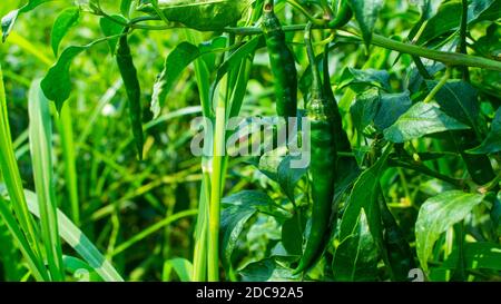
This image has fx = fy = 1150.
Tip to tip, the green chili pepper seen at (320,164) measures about 10.8 cm.
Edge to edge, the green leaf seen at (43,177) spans 1.1 cm.
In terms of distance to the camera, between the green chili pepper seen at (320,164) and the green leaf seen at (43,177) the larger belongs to the green leaf.
